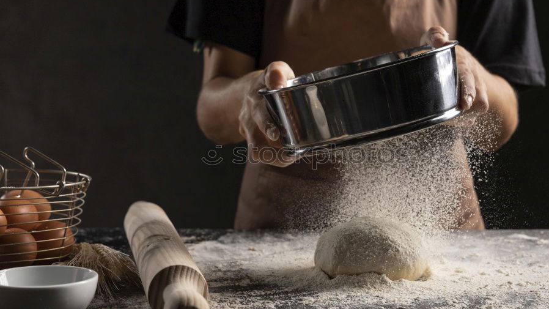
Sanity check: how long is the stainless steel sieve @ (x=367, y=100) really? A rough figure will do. 19 centimetres
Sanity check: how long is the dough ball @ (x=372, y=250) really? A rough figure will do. 13 centimetres
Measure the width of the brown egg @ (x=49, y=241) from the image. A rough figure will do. 5 centimetres
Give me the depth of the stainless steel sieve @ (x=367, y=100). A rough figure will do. 89 centimetres
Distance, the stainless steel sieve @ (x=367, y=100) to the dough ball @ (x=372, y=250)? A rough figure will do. 24 centimetres
